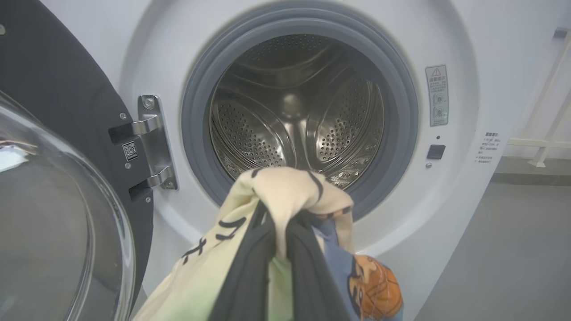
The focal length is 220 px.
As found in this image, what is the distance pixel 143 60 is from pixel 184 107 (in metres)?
0.068

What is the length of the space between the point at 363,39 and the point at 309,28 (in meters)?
0.063

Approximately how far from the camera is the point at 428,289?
422mm

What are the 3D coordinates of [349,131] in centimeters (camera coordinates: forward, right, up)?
(62.8, 18.6, 6.7)

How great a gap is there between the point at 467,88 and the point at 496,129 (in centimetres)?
7.3

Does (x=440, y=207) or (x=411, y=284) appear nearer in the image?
(x=440, y=207)

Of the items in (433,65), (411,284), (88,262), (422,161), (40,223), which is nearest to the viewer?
(40,223)

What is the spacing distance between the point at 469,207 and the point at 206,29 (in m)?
0.448

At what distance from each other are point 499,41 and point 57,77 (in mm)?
438

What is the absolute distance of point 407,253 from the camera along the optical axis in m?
0.379

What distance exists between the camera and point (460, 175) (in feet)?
1.023

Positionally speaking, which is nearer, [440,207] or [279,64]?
[440,207]

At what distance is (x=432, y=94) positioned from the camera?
10.99 inches

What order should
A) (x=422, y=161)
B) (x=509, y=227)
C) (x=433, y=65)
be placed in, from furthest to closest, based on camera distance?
(x=509, y=227)
(x=422, y=161)
(x=433, y=65)

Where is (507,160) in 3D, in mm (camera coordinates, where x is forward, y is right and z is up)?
(1259, 1344, -31)

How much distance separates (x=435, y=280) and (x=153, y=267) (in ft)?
1.730

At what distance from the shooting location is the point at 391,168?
326mm

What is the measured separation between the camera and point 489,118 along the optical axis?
27.5 centimetres

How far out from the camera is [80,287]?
0.670ft

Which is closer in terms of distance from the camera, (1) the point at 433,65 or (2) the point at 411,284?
(1) the point at 433,65

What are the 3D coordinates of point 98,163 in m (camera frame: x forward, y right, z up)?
(0.205, -0.176, -0.008)

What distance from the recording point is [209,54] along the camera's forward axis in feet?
0.838

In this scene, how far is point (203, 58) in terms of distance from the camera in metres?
0.259
